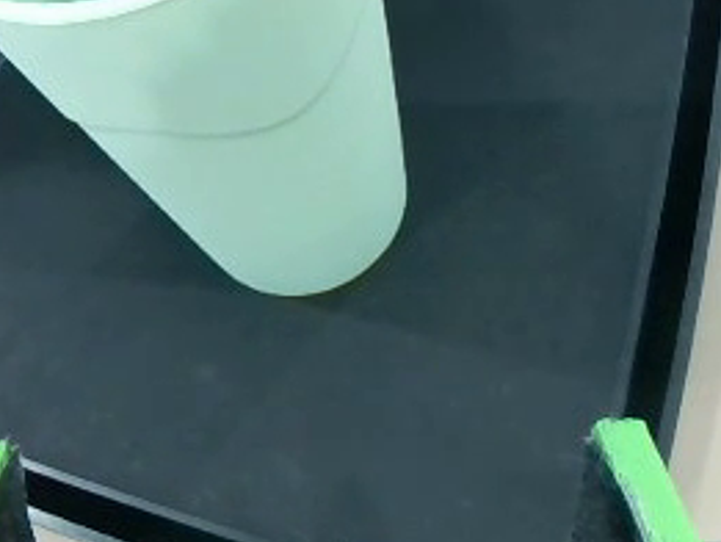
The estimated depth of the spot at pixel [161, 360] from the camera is 30 centimeters.
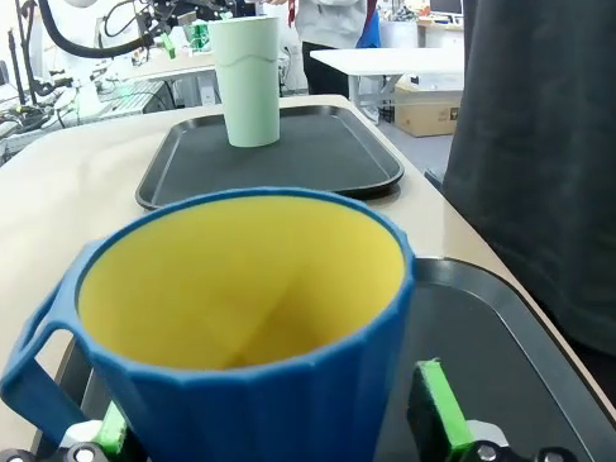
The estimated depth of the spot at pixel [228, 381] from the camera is 8 centimeters.
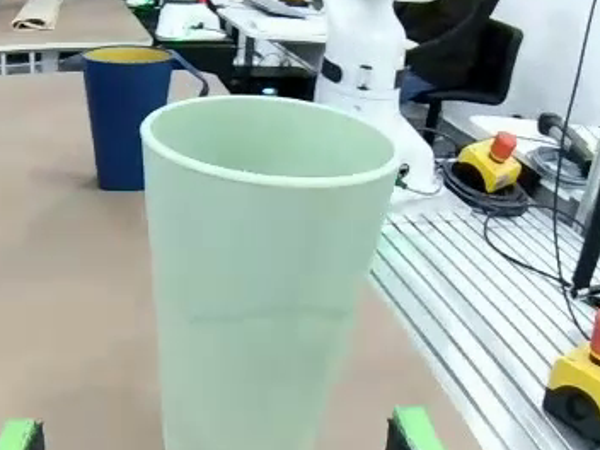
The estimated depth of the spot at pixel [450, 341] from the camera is 63 centimeters.
